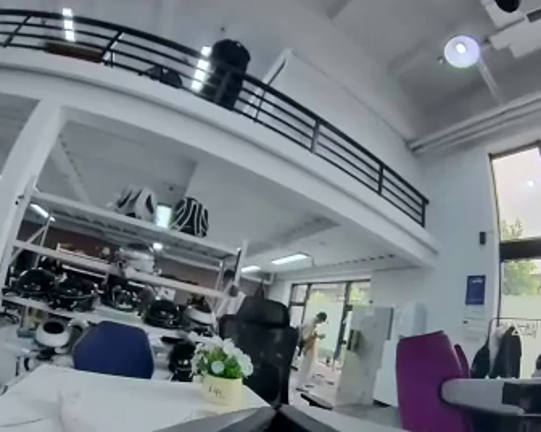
Which is further off, the railed mezzanine at (247, 103) or point (364, 255)? Tell me briefly. Probably point (364, 255).
what is distance between the railed mezzanine at (247, 103) and point (250, 286)
Tell me briefly. 3.63 m
What's the distance to point (203, 270) from the camera position? Tell me briefly. Depth: 5.96 m.
